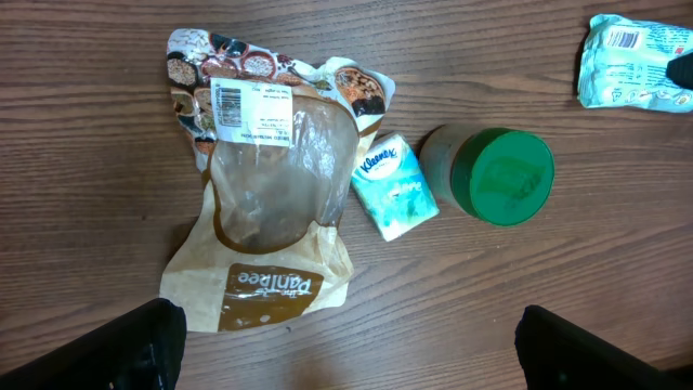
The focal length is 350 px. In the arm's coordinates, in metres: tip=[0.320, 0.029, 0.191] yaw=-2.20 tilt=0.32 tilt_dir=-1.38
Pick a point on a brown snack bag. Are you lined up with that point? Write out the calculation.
Brown snack bag: at (279, 117)
Where the gripper would land: (296, 193)
Gap right in the picture ≈ -0.010 m
Gap up in the picture ≈ 0.053 m
Picture right, in the arm's axes = (cos(yaw), sin(yaw)) = (cos(-2.20), sin(-2.20)) = (-0.589, -0.808)
Picture up, in the arm's axes = (-sin(yaw), cos(yaw)) = (0.808, -0.589)
Move = gap right · picture right + gap up · picture up = -0.010 · (-0.589, -0.808) + 0.053 · (0.808, -0.589) = (0.049, -0.023) m
New position = tip + move = (0.320, 0.029) + (0.049, -0.023) = (0.369, 0.006) m
Distance to move = √(0.049² + (-0.023)²) = 0.054 m
Lined up (within 0.02 m)? 0.054 ≥ 0.02, so no
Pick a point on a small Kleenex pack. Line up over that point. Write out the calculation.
Small Kleenex pack: at (388, 180)
Where the gripper would land: (296, 193)
Gap right in the picture ≈ 0.072 m
Gap up in the picture ≈ 0.005 m
Picture right, in the arm's axes = (cos(yaw), sin(yaw)) = (cos(-2.20), sin(-2.20)) = (-0.589, -0.808)
Picture up, in the arm's axes = (-sin(yaw), cos(yaw)) = (0.808, -0.589)
Move = gap right · picture right + gap up · picture up = 0.072 · (-0.589, -0.808) + 0.005 · (0.808, -0.589) = (-0.038, -0.061) m
New position = tip + move = (0.320, 0.029) + (-0.038, -0.061) = (0.282, -0.032) m
Distance to move = √((-0.038)² + (-0.061)²) = 0.072 m
Already lined up (within 0.02 m)? 0.072 ≥ 0.02, so no
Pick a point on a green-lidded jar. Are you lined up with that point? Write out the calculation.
Green-lidded jar: at (489, 168)
Where the gripper would land: (296, 193)
Gap right in the picture ≈ 0.123 m
Gap up in the picture ≈ 0.021 m
Picture right, in the arm's axes = (cos(yaw), sin(yaw)) = (cos(-2.20), sin(-2.20)) = (-0.589, -0.808)
Picture up, in the arm's axes = (-sin(yaw), cos(yaw)) = (0.808, -0.589)
Move = gap right · picture right + gap up · picture up = 0.123 · (-0.589, -0.808) + 0.021 · (0.808, -0.589) = (-0.055, -0.112) m
New position = tip + move = (0.320, 0.029) + (-0.055, -0.112) = (0.265, -0.083) m
Distance to move = √((-0.055)² + (-0.112)²) = 0.125 m
Lined up (within 0.02 m)? 0.125 ≥ 0.02, so no
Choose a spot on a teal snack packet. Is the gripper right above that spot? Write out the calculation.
Teal snack packet: at (631, 47)
Where the gripper would land: (296, 193)
Gap right in the picture ≈ 0.297 m
Gap up in the picture ≈ 0.116 m
Picture right, in the arm's axes = (cos(yaw), sin(yaw)) = (cos(-2.20), sin(-2.20)) = (-0.589, -0.808)
Picture up, in the arm's axes = (-sin(yaw), cos(yaw)) = (0.808, -0.589)
Move = gap right · picture right + gap up · picture up = 0.297 · (-0.589, -0.808) + 0.116 · (0.808, -0.589) = (-0.081, -0.308) m
New position = tip + move = (0.320, 0.029) + (-0.081, -0.308) = (0.239, -0.279) m
Distance to move = √((-0.081)² + (-0.308)²) = 0.318 m
Lined up (within 0.02 m)? 0.318 ≥ 0.02, so no
